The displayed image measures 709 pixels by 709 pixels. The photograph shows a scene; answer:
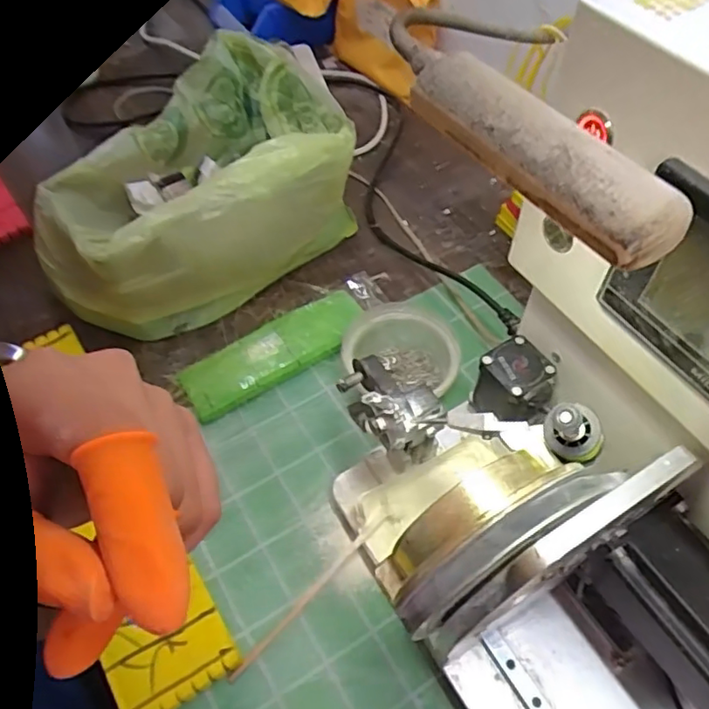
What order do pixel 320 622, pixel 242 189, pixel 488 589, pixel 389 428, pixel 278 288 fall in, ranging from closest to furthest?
pixel 488 589
pixel 389 428
pixel 320 622
pixel 242 189
pixel 278 288

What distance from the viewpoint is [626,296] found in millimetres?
285

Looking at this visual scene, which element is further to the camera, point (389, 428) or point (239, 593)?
point (239, 593)

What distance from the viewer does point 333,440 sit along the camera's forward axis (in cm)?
51.2

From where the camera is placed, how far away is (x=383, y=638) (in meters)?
0.420

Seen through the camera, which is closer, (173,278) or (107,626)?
(107,626)

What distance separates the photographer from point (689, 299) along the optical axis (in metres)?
0.271

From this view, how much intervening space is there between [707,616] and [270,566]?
28.7 centimetres

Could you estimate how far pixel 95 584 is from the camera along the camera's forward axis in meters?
0.153

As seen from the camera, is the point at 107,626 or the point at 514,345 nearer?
the point at 107,626

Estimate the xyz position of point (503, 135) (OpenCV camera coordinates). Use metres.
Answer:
(0.044, -0.064, 0.175)

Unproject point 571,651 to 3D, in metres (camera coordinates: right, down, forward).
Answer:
(0.145, 0.198, 0.399)

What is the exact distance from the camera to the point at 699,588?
0.320 meters

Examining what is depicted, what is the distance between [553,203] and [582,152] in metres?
0.016

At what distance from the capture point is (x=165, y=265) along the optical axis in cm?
51.0

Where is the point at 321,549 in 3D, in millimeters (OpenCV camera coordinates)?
(-25, 150, 460)

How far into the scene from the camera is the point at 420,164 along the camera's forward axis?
706 mm

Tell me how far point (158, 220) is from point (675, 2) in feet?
1.296

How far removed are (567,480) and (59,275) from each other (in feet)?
1.517

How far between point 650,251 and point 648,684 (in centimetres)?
35.3

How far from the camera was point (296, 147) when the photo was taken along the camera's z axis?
54.9cm

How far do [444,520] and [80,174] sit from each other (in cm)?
46.3

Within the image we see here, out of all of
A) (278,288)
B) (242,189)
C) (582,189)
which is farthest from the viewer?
(278,288)
